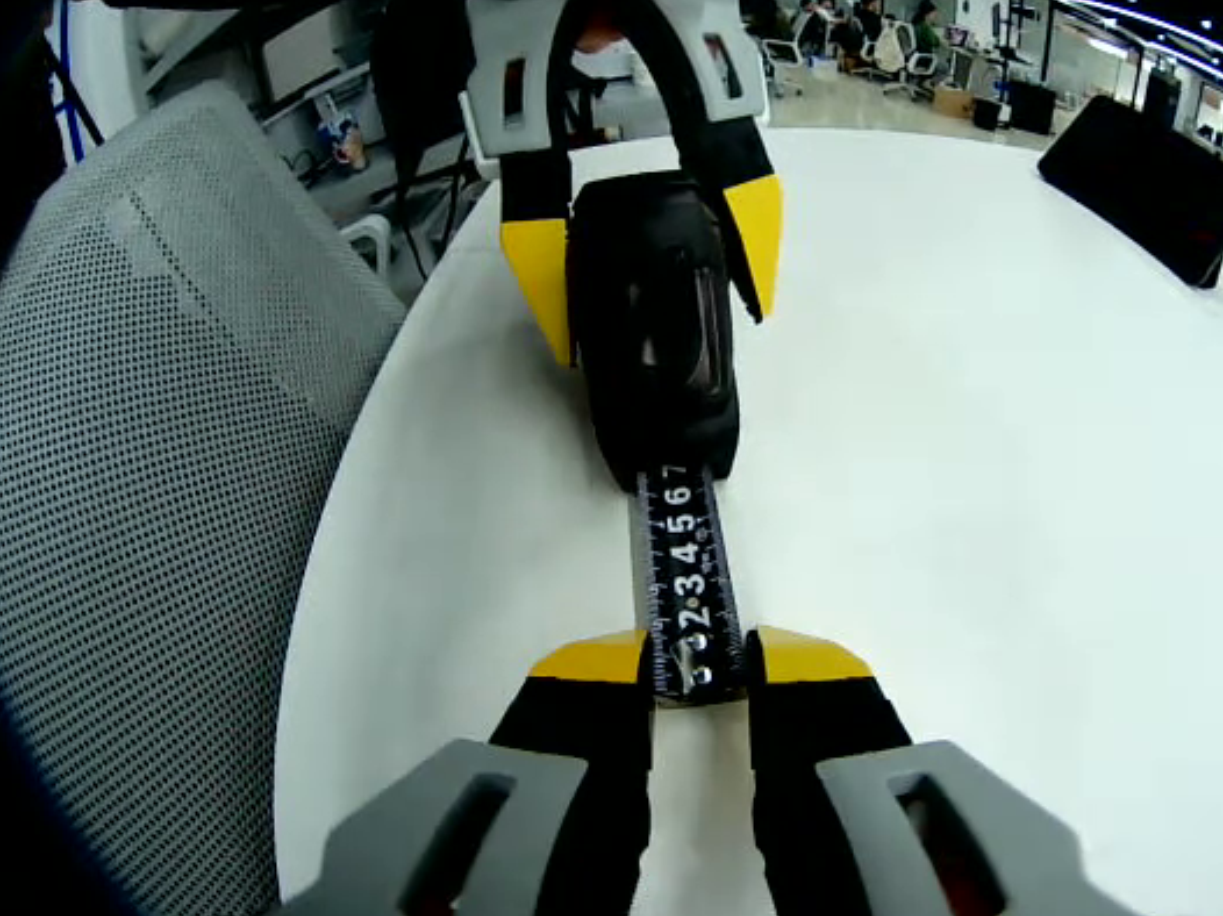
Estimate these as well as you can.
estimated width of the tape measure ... 23 mm.
